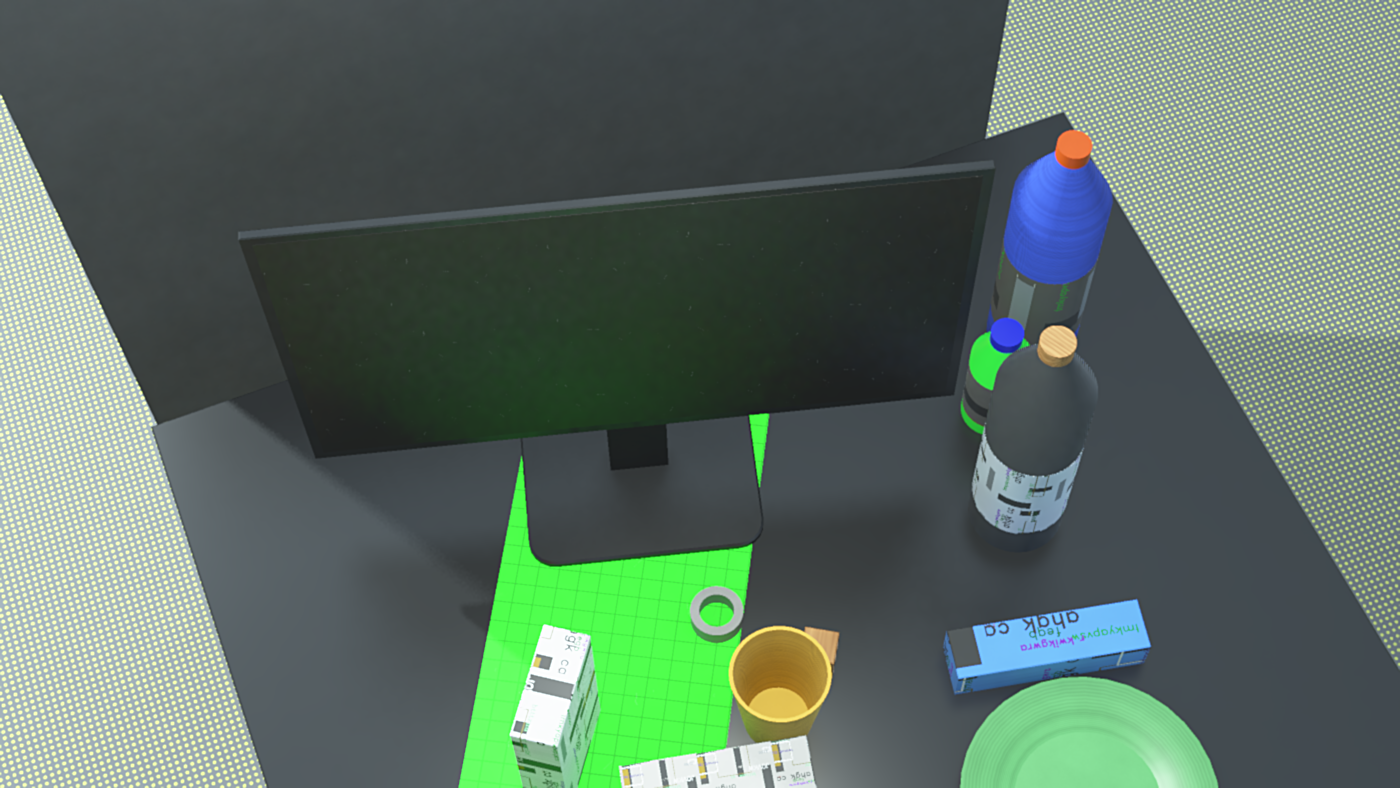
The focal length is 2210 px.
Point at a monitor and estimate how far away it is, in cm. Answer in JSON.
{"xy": [627, 337], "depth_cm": 185.4}
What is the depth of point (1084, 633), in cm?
196.8
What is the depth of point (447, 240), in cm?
169.9
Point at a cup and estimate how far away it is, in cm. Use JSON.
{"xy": [779, 682], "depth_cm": 197.6}
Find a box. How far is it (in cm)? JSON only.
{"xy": [556, 711], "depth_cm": 179.5}
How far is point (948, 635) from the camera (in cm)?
196.9
